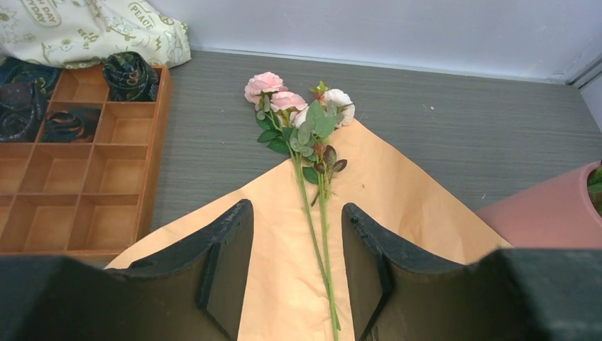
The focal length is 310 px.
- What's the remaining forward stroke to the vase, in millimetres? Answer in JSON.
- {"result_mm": 71}
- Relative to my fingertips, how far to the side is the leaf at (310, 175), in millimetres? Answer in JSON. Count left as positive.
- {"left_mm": -19}
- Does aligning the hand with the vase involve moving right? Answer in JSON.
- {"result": true}
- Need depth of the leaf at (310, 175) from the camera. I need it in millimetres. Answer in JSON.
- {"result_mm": 530}
